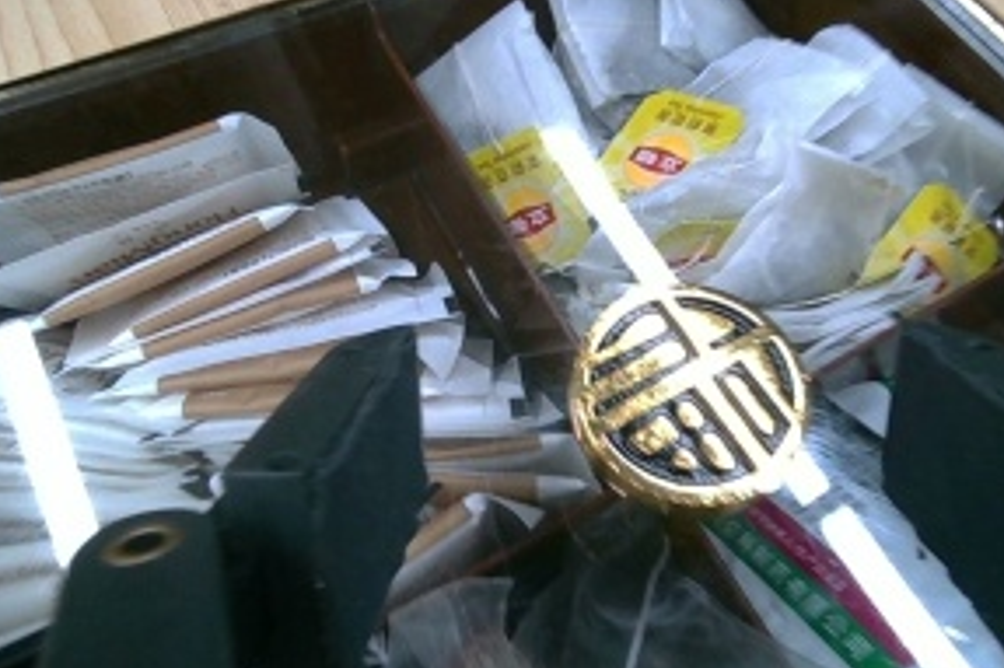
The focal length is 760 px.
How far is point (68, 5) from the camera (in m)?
0.247
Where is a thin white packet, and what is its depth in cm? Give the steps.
Location: (15, 218)
Edge pixels: (101, 154), (119, 218)
Size in pixels = sqrt((119 - 101)**2 + (218 - 154)**2) = 66 px
True size ~ 1.3 cm
Depth = focal length * true size / size in pixels = 760 * 1.3 / 66 = 15.0 cm
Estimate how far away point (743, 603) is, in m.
0.118
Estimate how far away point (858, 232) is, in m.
0.173
